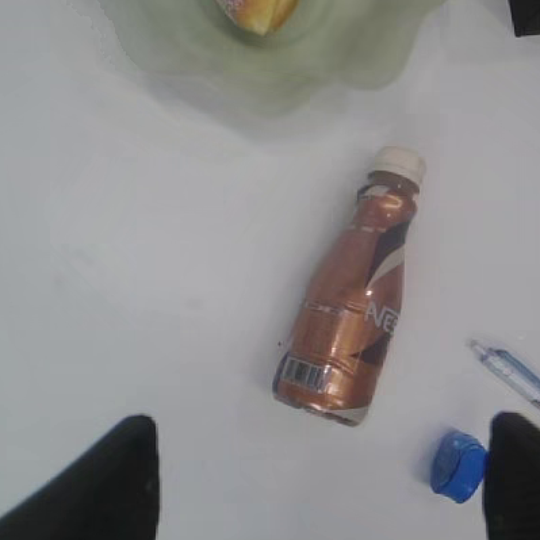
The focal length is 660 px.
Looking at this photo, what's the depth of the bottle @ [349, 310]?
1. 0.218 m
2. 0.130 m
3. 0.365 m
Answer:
3.
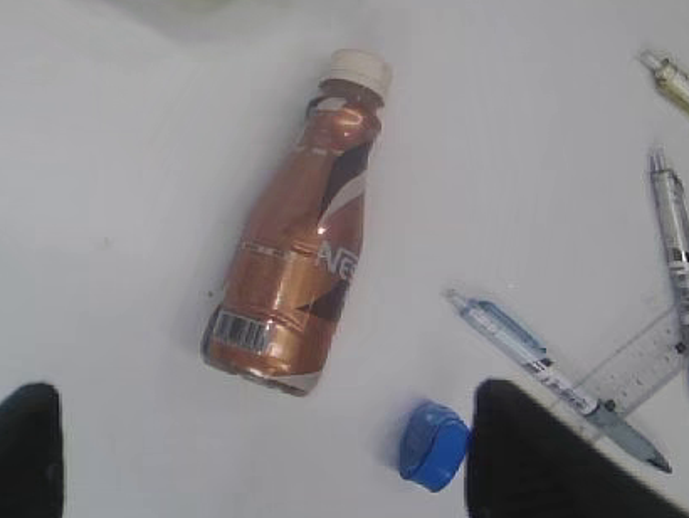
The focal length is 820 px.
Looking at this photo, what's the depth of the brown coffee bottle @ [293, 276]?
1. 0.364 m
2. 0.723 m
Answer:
1.
